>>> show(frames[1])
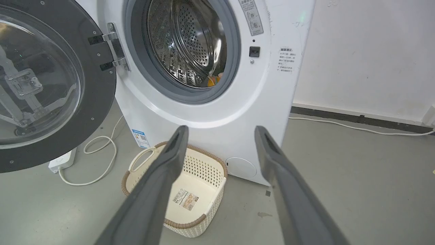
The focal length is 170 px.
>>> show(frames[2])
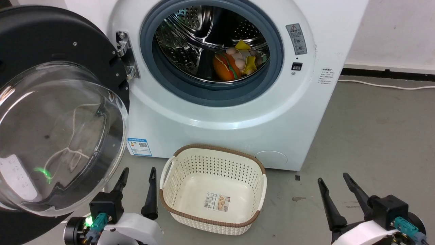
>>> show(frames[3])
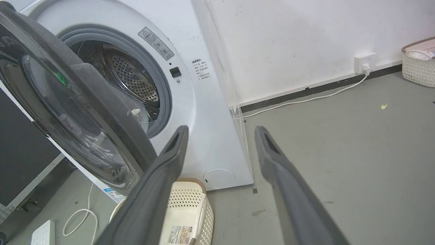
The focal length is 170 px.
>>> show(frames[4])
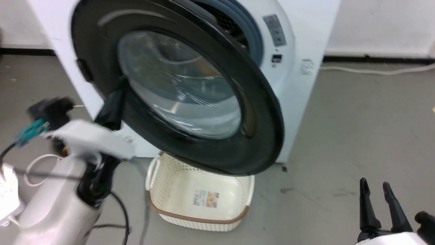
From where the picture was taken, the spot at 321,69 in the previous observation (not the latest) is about 35 inches away.
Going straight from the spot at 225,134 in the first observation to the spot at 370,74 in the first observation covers 29 inches.
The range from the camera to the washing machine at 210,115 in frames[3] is 18 inches.
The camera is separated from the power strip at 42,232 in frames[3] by 29 inches.
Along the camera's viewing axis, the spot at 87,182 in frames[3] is 40 inches out.
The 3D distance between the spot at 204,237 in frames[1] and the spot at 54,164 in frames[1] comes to 30 inches.
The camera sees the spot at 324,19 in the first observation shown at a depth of 27 inches.
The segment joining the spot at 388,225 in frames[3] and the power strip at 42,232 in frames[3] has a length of 54 inches.
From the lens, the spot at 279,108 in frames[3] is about 38 inches away.
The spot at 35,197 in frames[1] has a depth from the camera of 25 inches.
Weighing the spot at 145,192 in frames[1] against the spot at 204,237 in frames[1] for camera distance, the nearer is the spot at 145,192 in frames[1].
